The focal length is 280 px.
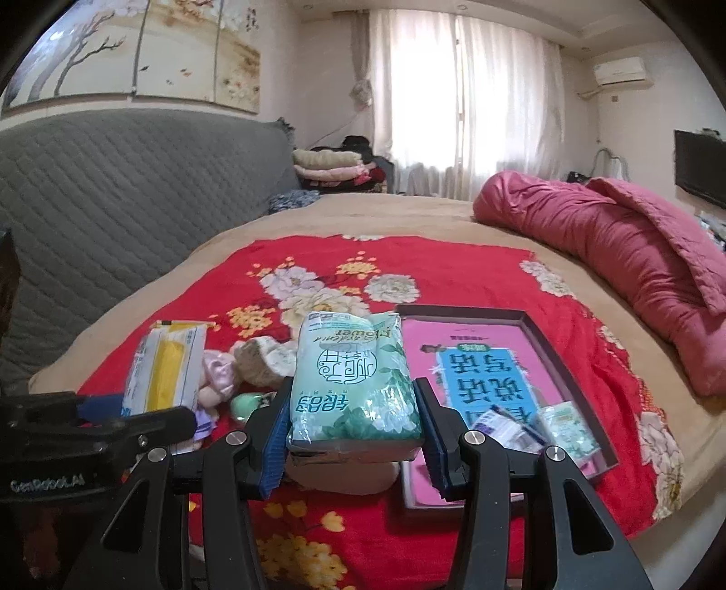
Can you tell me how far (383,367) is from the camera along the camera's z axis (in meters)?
0.111

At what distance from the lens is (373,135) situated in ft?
8.011

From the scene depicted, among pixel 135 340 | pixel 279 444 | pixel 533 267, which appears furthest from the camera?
pixel 533 267

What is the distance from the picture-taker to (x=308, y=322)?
0.138m

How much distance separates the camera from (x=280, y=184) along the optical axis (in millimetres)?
1568

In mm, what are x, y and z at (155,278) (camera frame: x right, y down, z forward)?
(-614, -97, 685)

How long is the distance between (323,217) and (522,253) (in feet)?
2.638

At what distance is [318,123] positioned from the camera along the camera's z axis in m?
2.447

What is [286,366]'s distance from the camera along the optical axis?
0.878ft

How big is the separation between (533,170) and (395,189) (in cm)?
163.5

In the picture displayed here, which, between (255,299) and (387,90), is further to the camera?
(387,90)

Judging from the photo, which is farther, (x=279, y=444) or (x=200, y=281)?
(x=200, y=281)

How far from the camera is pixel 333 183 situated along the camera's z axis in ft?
6.203

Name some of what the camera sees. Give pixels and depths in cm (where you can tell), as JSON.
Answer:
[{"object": "grey quilted headboard", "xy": [113, 181]}, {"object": "green tissue pack", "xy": [353, 377], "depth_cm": 10.7}, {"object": "dark tray", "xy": [561, 373], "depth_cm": 29.5}, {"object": "rolled pink quilt", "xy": [635, 254]}]

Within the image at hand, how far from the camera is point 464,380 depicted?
0.322m

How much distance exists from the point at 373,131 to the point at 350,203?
1574 millimetres

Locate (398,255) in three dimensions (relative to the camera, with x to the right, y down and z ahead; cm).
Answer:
(10.2, -14.0, 70.0)

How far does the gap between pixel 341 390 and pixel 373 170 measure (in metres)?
2.531
